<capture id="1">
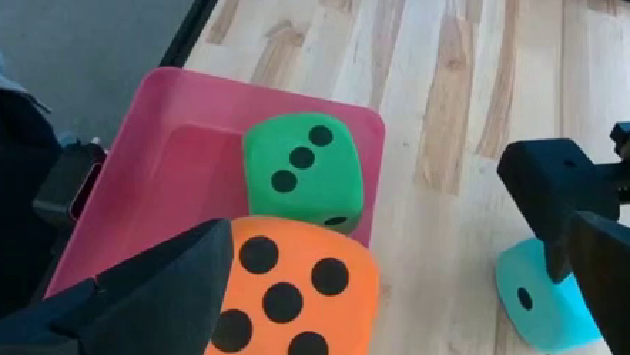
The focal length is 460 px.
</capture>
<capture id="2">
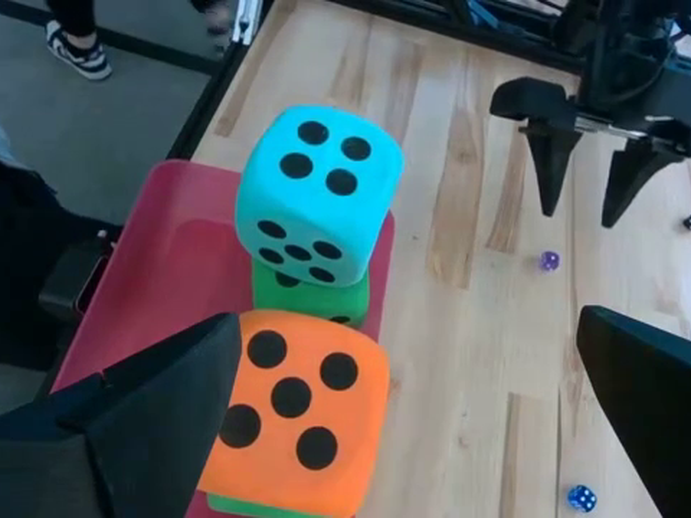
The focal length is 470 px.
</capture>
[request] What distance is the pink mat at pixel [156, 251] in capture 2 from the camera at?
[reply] approximately 37.9 cm
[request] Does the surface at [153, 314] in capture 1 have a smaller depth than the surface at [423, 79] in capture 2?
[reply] yep
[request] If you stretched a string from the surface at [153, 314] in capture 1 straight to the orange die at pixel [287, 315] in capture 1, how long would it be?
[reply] approximately 12.6 cm
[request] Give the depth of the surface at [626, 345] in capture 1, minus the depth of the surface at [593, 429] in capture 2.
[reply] -28.4 cm
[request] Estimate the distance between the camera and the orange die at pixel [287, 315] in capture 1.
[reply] approximately 19.8 cm
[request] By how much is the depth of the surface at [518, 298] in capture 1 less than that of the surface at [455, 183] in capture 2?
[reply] 12.9 cm
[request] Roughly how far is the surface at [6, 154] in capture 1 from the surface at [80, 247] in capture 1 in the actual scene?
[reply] approximately 28.4 cm
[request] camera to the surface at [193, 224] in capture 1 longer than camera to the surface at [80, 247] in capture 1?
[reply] yep
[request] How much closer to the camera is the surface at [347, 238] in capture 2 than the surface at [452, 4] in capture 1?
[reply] 25.8 cm
